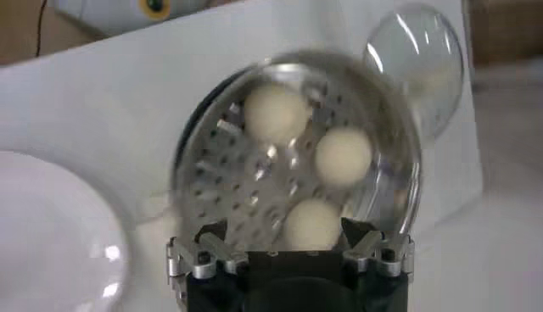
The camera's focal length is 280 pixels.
[request] The cover at pixel (415, 58) and the baozi at pixel (310, 225): which of them is farther from the lens?
Options: the cover | the baozi
[reply] the cover
[request] The tray at pixel (228, 170) and the surface at (433, 265): which of them is farther from the lens?
Options: the surface at (433, 265) | the tray at pixel (228, 170)
[reply] the surface at (433, 265)
[request] The surface at (386, 123) and the plate at pixel (50, 237): which of them is farther from the lens?
Options: the surface at (386, 123) | the plate at pixel (50, 237)
[reply] the plate at pixel (50, 237)
